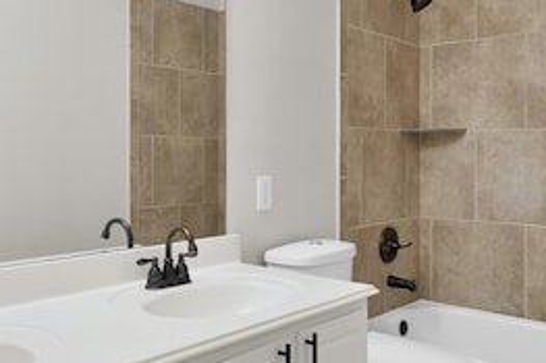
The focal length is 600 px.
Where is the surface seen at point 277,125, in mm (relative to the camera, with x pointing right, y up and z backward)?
(7, 213, -2267)

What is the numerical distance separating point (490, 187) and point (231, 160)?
58.2 inches

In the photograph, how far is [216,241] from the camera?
2007 mm

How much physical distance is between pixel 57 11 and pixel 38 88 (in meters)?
0.22

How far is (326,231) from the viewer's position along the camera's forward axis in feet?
8.35

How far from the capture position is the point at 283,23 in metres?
2.27

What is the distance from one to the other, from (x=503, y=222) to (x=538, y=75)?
0.69 m

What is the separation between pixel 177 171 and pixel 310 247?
2.04 ft

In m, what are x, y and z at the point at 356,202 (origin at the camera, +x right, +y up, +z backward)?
(0.35, -0.09, -2.70)

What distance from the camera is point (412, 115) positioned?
10.3 ft

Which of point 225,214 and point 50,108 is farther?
point 225,214

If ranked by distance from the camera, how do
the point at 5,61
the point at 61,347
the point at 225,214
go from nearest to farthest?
the point at 61,347 < the point at 5,61 < the point at 225,214

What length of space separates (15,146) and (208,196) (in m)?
0.70

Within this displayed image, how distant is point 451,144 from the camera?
10.2 feet

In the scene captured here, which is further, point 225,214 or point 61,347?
point 225,214

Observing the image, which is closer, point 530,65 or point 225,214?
point 225,214

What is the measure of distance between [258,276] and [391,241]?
3.97 feet

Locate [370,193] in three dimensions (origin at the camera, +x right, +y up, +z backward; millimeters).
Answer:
(431, -53, -2806)

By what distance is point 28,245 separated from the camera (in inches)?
59.4

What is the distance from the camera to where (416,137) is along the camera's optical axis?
318cm

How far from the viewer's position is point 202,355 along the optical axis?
1.27 meters

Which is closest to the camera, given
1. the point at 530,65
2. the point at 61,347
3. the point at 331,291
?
the point at 61,347

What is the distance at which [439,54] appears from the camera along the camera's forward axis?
313cm
